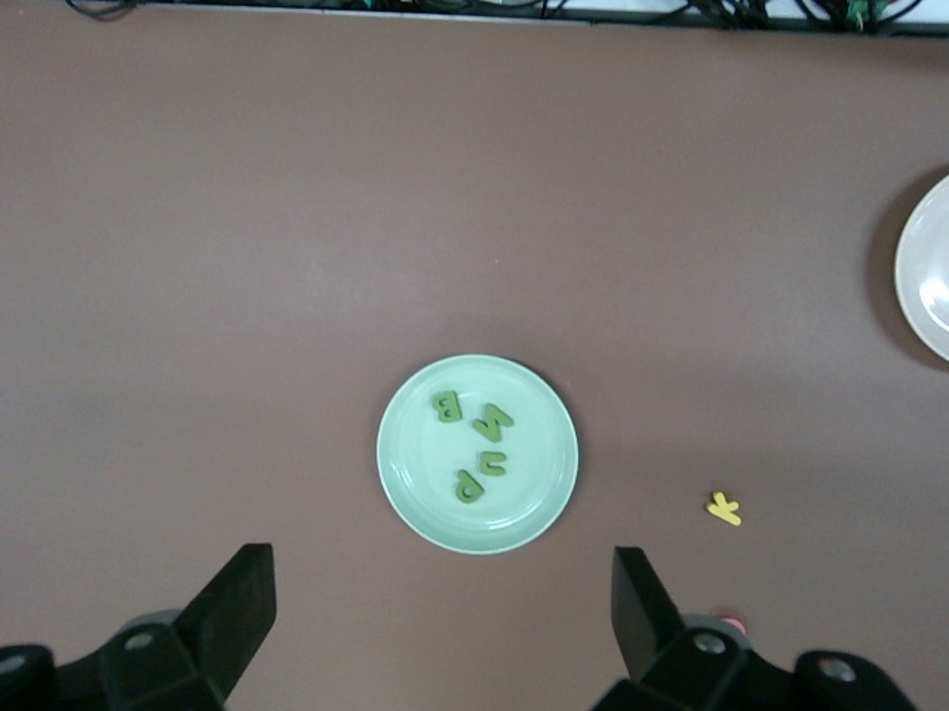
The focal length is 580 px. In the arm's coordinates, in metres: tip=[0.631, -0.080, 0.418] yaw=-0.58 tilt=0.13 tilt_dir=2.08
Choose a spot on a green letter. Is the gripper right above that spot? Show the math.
Green letter: at (496, 415)
Where the gripper would land: (516, 410)
Offset right in the picture ≈ -0.021 m
Offset up in the picture ≈ -0.004 m
Picture right, in the arm's axes = (cos(yaw), sin(yaw)) = (cos(-0.58), sin(-0.58)) = (0.836, -0.548)
Picture up, in the arm's axes = (-sin(yaw), cos(yaw)) = (0.548, 0.836)
Move = offset right × picture right + offset up × picture up = -0.021 × (0.836, -0.548) + (-0.004) × (0.548, 0.836) = (-0.020, 0.008) m
New position = tip + move = (0.631, -0.080) + (-0.020, 0.008) = (0.611, -0.072) m
Length of the move = √((-0.020)² + 0.008²) = 0.022 m
Lined up (within 0.02 m)? 0.022 ≥ 0.02, so no
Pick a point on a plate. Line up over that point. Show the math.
Plate: at (476, 448)
Where the gripper would land: (516, 410)
Offset right in the picture ≈ -0.042 m
Offset up in the picture ≈ -0.038 m
Picture right, in the arm's axes = (cos(yaw), sin(yaw)) = (cos(-0.58), sin(-0.58)) = (0.836, -0.548)
Picture up, in the arm's axes = (-sin(yaw), cos(yaw)) = (0.548, 0.836)
Move = offset right × picture right + offset up × picture up = -0.042 × (0.836, -0.548) + (-0.038) × (0.548, 0.836) = (-0.056, -0.009) m
New position = tip + move = (0.631, -0.080) + (-0.056, -0.009) = (0.575, -0.089) m
Length of the move = √((-0.056)² + (-0.009)²) = 0.057 m
Lined up before the move (within 0.02 m)? 0.057 ≥ 0.02, so no
